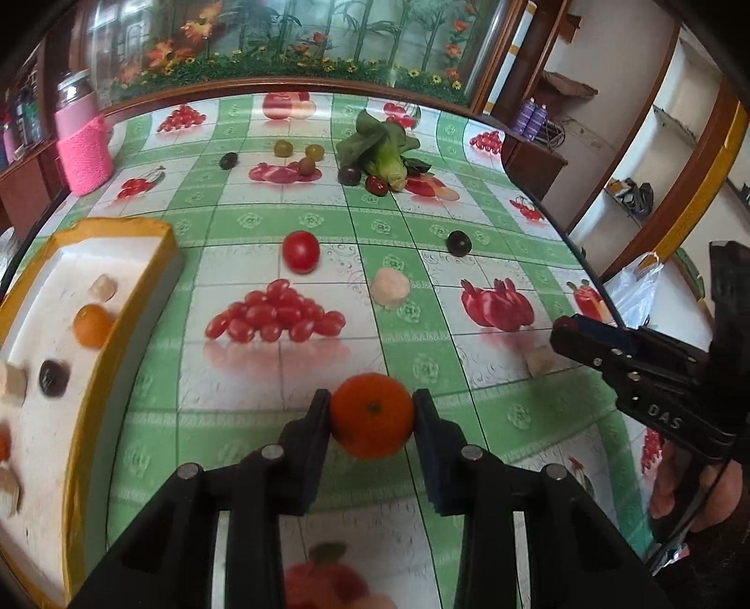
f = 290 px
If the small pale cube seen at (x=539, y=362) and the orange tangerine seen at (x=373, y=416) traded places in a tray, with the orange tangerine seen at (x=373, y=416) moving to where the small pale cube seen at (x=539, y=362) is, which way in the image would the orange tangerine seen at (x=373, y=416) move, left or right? right
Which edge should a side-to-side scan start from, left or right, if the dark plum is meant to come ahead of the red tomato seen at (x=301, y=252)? right
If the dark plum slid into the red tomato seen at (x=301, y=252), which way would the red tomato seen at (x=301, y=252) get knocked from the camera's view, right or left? left
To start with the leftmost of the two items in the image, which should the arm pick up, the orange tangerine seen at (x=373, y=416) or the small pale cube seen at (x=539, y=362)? the orange tangerine
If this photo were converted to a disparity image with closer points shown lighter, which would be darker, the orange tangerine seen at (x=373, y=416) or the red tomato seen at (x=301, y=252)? the red tomato
